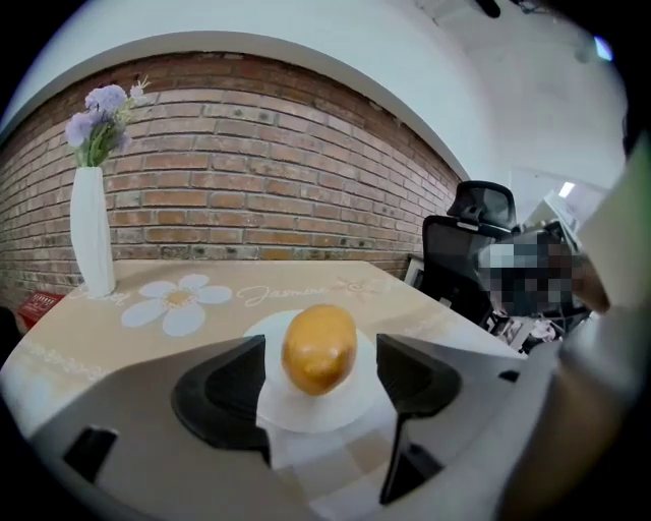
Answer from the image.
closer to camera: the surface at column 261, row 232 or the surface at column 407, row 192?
surface at column 261, row 232
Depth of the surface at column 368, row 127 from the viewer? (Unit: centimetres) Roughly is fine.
55
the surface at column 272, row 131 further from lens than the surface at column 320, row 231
no
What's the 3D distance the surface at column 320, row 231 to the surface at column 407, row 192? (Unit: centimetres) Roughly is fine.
57
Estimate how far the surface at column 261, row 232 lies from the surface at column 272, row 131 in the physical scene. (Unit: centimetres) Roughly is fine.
35
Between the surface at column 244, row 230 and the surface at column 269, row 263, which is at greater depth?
surface at column 244, row 230
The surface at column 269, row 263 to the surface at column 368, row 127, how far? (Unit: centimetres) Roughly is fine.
71
